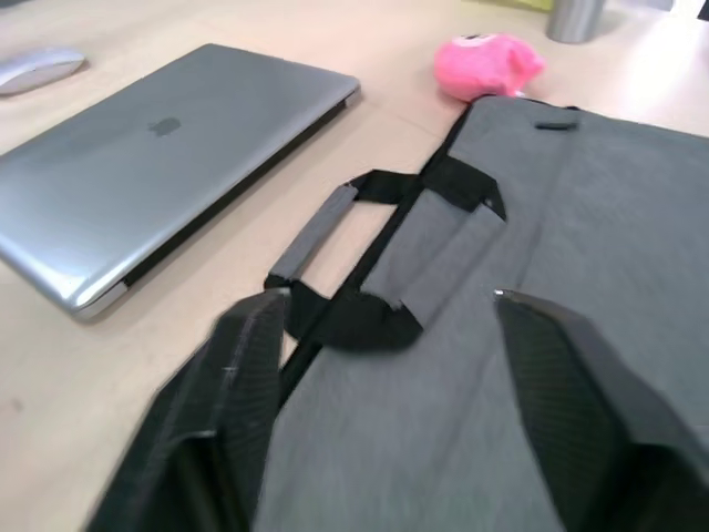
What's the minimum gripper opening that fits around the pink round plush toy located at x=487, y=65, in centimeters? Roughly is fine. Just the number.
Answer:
5
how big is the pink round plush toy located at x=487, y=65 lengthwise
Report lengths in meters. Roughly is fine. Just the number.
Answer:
0.10
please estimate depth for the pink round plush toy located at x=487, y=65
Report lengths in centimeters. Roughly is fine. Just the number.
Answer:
38
